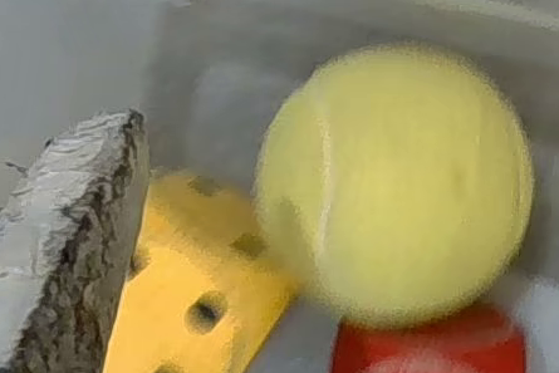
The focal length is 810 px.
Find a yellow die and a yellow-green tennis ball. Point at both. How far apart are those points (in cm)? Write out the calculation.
Yellow die: at (205, 297), depth: about 18.9 cm
Yellow-green tennis ball: at (396, 165), depth: about 17.2 cm
Difference in the image plane: about 5.4 cm
Depth difference = 18.9 - 17.2 = 1.7 cm
Straight-line distance = sqrt(difference in the image plane^2 + depth difference^2) = sqrt(5.4^2 + 1.7^2) = 5.7 cm
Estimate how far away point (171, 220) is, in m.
0.193
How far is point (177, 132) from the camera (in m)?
0.237
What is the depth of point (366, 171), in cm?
17.3
